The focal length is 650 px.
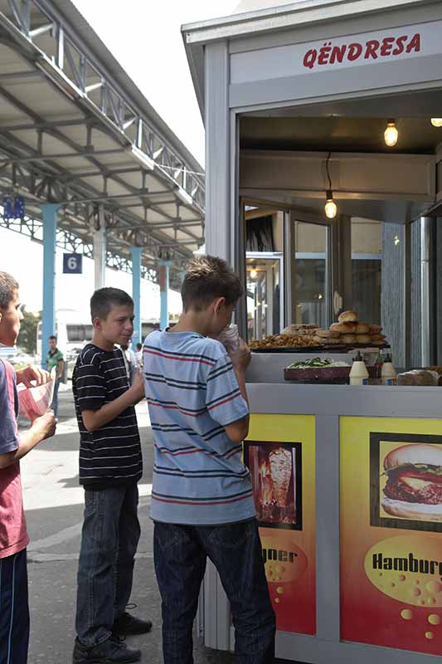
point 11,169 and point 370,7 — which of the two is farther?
point 11,169

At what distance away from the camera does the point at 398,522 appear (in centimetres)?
309

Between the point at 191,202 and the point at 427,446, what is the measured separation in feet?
61.8

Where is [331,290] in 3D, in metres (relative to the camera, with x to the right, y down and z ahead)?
(1.54, -0.57, 9.06)

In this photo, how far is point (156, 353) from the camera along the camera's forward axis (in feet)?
7.66

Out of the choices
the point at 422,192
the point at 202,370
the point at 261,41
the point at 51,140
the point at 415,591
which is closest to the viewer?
the point at 202,370

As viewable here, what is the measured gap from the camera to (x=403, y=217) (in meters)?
8.66

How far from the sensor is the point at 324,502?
10.5 feet

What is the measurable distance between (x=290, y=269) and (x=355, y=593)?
6104mm

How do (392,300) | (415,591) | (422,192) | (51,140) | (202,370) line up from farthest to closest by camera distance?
(51,140) > (392,300) > (422,192) > (415,591) > (202,370)

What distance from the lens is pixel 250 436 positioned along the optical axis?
3359 millimetres

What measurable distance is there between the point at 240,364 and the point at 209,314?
316mm

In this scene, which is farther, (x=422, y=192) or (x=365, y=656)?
(x=422, y=192)

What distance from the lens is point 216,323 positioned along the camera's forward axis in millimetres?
2352

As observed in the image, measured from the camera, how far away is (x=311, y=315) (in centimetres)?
898

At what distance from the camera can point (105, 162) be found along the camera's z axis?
16953mm

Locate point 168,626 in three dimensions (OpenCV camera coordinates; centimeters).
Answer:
(-19, 107, 236)

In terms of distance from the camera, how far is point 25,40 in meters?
9.55

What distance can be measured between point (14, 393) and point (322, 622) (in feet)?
6.29

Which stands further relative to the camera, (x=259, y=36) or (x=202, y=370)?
(x=259, y=36)

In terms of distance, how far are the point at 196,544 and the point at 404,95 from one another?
2.62 metres

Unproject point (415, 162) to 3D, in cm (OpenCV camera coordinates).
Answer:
(228, -198, 757)

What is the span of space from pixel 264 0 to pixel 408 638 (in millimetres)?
3509
